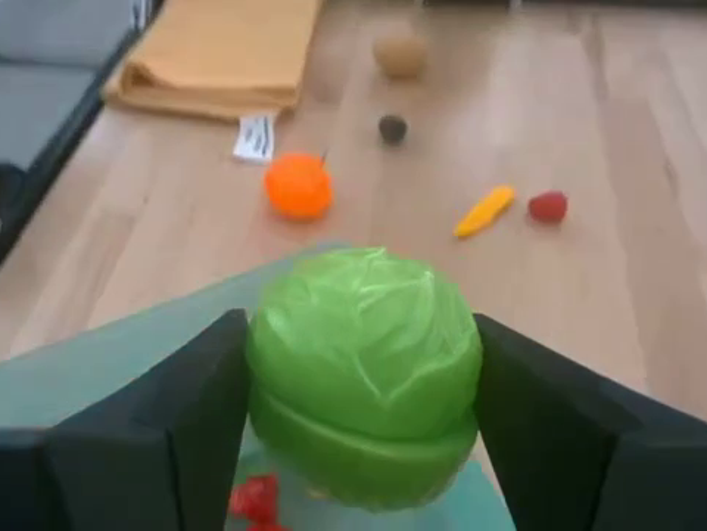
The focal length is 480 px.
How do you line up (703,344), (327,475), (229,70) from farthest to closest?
1. (229,70)
2. (703,344)
3. (327,475)

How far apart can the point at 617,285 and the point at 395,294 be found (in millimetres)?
315

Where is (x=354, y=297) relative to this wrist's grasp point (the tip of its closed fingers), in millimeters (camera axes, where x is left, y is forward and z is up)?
(2, -21, 12)

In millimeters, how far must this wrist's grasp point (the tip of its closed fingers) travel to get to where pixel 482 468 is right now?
202

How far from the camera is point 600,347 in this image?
0.321 m

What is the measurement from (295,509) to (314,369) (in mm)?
205

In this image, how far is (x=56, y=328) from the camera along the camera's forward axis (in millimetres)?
317

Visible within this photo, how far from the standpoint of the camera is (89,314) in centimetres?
32.5

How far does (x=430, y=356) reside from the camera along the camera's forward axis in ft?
0.280

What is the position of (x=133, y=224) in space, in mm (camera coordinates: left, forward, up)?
(179, 371, 33)

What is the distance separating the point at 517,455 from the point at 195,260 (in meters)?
0.311

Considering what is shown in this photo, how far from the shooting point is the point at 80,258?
35.2cm

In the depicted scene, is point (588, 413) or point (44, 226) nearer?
point (588, 413)

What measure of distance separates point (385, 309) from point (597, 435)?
0.123 ft

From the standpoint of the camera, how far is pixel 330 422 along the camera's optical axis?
0.277ft

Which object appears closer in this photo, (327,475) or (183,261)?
(327,475)

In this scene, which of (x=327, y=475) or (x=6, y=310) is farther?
(x=6, y=310)

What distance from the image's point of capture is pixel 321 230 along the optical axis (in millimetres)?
372

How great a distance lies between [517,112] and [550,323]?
216 millimetres

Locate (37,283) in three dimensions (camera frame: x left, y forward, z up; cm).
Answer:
(23.9, 33.8, -1.4)

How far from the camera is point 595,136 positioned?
432 mm

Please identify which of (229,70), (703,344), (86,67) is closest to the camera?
(703,344)

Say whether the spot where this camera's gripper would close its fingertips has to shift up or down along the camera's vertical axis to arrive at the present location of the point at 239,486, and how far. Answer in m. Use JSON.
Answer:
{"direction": "down", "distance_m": 0.097}

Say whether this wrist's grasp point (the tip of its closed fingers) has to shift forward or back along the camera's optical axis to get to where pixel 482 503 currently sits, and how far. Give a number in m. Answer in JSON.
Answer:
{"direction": "forward", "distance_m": 0.136}

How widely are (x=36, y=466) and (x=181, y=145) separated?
0.427 m

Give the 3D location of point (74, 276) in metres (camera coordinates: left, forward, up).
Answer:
(0.212, 0.342, -0.008)

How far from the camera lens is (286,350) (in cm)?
8.6
